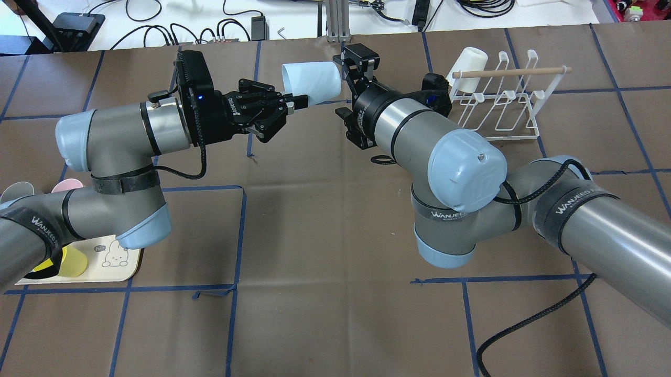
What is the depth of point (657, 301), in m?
0.296
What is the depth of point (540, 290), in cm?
76.1
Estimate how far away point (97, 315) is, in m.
0.785
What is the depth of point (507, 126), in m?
0.919
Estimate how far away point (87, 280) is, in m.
0.816
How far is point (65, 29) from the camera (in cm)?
124.3
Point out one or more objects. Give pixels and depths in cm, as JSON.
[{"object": "white ikea cup", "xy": [471, 59], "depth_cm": 81.9}, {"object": "aluminium frame post", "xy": [338, 30], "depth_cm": 103.4}, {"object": "black power adapter", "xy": [259, 28], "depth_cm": 120.7}]
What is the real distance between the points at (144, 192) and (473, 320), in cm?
64.6
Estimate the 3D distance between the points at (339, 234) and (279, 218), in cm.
14.7
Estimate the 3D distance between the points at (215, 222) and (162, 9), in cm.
89.4
